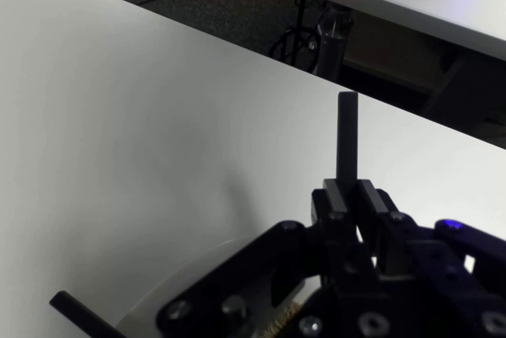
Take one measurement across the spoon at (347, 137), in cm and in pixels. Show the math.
Real span ≈ 5.3 cm
Endpoints: (346, 195), (348, 91)
Span in the image = √((348 − 346)² + (195 − 91)²) = 104 px
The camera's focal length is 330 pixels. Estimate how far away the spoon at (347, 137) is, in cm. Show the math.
Distance from the camera = focal length × real span / span in the image = 330 × 5.3 / 104 = 16.8 cm
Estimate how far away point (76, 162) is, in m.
0.300
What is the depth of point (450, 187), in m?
0.294
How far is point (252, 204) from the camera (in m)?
0.286
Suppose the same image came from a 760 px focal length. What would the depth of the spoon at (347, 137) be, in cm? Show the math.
Distance from the camera = focal length × real span / span in the image = 760 × 5.3 / 104 = 38.7 cm
